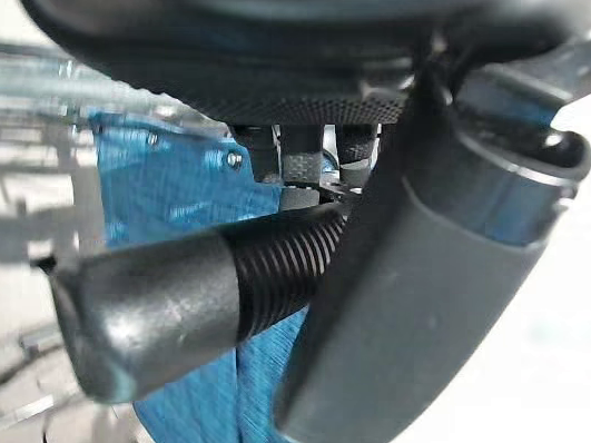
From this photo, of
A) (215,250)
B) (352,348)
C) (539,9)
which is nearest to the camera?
(539,9)

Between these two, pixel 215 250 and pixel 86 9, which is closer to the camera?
pixel 86 9

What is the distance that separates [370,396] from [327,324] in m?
0.019

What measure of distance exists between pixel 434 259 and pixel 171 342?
0.189ft

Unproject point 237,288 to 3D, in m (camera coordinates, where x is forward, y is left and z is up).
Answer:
(0.085, 0.014, -0.017)

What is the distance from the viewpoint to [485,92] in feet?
0.149

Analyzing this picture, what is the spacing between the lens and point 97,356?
6.7cm

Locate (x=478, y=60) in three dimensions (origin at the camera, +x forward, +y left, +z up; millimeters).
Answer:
(46, -25, 22)

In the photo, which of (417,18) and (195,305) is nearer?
(417,18)

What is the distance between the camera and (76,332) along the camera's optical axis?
0.069m

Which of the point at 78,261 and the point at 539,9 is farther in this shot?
the point at 78,261

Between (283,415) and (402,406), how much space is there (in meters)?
0.027

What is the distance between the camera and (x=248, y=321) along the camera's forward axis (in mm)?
87

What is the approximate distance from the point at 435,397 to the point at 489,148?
2.08 inches

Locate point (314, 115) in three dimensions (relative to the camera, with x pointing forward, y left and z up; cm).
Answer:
(7.4, -0.4, 2.3)

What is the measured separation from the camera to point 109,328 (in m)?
0.067

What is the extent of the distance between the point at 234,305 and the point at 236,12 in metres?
0.061

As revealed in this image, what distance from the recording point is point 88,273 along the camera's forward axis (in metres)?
0.074

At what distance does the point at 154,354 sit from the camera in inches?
2.84

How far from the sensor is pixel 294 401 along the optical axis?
0.073 meters

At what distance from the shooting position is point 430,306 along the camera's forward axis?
0.179ft

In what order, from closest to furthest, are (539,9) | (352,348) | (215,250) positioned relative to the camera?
(539,9)
(352,348)
(215,250)
